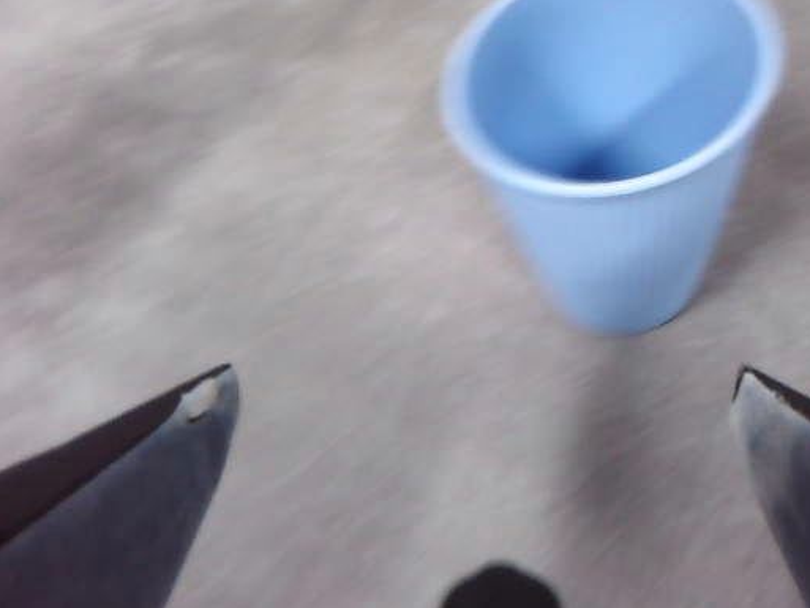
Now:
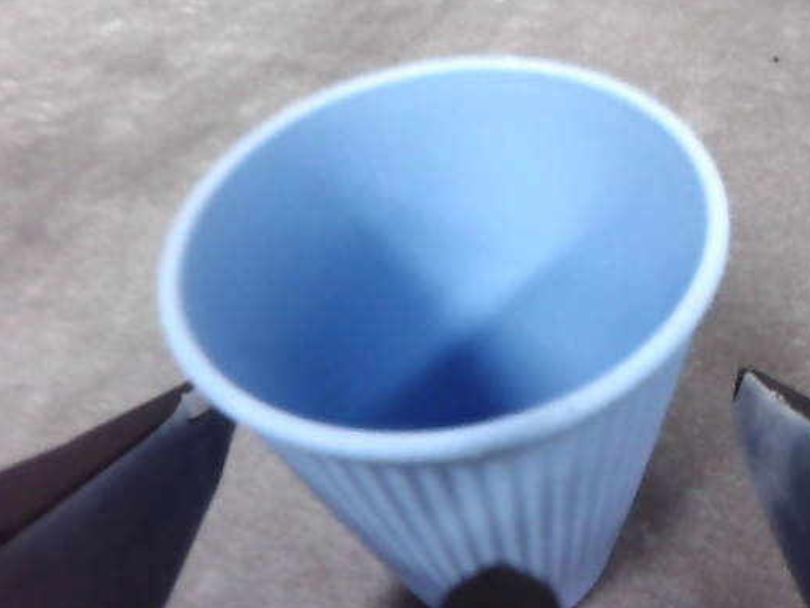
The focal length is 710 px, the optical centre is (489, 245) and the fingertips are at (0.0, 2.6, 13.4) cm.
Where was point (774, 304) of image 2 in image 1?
out of view
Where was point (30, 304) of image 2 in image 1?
[271, 139]
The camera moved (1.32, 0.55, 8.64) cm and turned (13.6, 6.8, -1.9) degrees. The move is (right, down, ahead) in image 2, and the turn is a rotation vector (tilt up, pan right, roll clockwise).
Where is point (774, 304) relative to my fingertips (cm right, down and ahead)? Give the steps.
In image 1: out of view, so can't triangulate
Depth by eye ≈ 21.9 cm
Right of the camera = (x - centre x) · depth / focal length = (774 - 489) · 21.9 / 710 = 8.8 cm
Down from the camera = (y - centre y) · depth / focal length = (304 - 245) · 21.9 / 710 = 1.8 cm
Offset = (right, down, depth) - fingertips = (8.8, 1.8, 21.9) - (0.0, 2.6, 13.4) = (8.8, -0.8, 8.5) cm
Between the fingers? no
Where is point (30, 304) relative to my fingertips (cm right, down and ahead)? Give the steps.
In image 1: (271, 139)
Lens distortion: small
Corrected for the turn = (271, 139) rotated by (-13.6, -6.8, 1.9) degrees = (178, 299)
Parallax in x = 178 - 30 = 148 px
Pixels from centre = 178 - 489 = -311 px
Depth = (focal length · move right - pixels from centre · move ahead) / parallax = (710 · 1.32 - (-311) · 8.64) / 148 = (937.2 - (-2687.04)) / 148 = 3624.24 / 148 = 24.5 cm
Right of the camera = (x - centre x) · depth / focal length = (30 - 489) · 24.5 / 710 = -15.8 cm
Down from the camera = (y - centre y) · depth / focal length = (304 - 245) · 24.5 / 710 = 2.0 cm
Offset = (right, down, depth) - fingertips = (-15.8, 2.0, 24.5) - (0.0, 2.6, 13.4) = (-15.8, -0.6, 11.1) cm
Between the fingers? no
